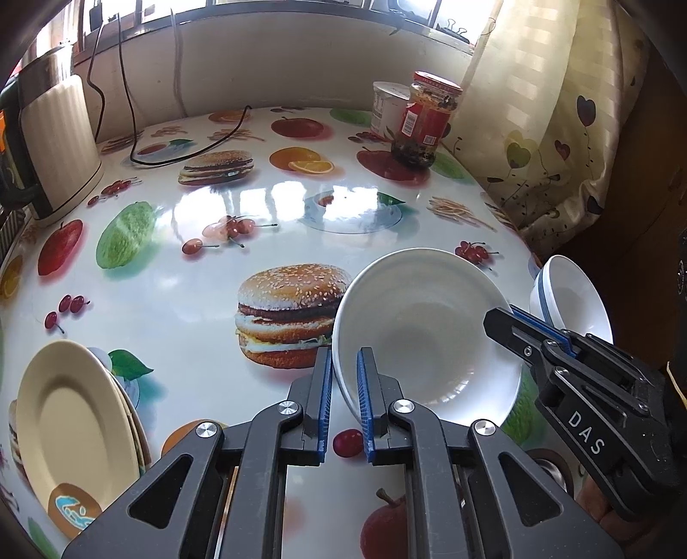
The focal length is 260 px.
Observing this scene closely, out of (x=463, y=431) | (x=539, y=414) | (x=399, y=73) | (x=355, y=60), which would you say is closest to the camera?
(x=463, y=431)

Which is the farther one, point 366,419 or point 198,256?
point 198,256

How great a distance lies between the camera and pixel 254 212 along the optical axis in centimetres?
23.5

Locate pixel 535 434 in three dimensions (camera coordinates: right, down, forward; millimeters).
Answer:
(169, 128, 157)

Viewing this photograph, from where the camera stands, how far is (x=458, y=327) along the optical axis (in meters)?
0.153

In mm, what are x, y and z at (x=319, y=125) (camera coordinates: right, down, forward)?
(-36, -266, 371)

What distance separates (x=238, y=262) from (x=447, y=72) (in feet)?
1.903

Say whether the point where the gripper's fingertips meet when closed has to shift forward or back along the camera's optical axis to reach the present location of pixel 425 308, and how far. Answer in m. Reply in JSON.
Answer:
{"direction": "forward", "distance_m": 0.023}

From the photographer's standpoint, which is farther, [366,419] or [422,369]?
[422,369]

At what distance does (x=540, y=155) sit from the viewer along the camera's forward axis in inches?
14.68

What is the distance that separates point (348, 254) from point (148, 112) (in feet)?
1.612

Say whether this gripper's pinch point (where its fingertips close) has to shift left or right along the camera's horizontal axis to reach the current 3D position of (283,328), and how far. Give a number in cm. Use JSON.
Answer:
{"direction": "left", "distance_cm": 4.0}

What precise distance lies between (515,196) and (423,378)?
1.541ft

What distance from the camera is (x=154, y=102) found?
0.304m

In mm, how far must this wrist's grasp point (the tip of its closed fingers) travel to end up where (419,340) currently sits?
52

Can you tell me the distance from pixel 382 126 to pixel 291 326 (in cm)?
34.6

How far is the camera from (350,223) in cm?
24.7

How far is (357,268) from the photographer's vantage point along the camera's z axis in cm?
21.8

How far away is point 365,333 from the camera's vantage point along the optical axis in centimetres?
13.8

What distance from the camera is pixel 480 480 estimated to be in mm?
48

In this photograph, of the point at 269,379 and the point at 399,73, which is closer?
the point at 269,379

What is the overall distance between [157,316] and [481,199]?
0.404 m

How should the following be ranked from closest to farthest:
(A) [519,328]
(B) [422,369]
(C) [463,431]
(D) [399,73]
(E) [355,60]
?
(C) [463,431], (A) [519,328], (B) [422,369], (E) [355,60], (D) [399,73]

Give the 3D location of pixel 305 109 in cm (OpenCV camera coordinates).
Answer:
(-6.6, -33.1, 40.6)

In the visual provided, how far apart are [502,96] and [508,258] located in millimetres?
331

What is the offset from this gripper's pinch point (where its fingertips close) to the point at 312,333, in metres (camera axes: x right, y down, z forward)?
(-0.020, -0.004, 0.051)

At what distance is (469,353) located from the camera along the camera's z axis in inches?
5.81
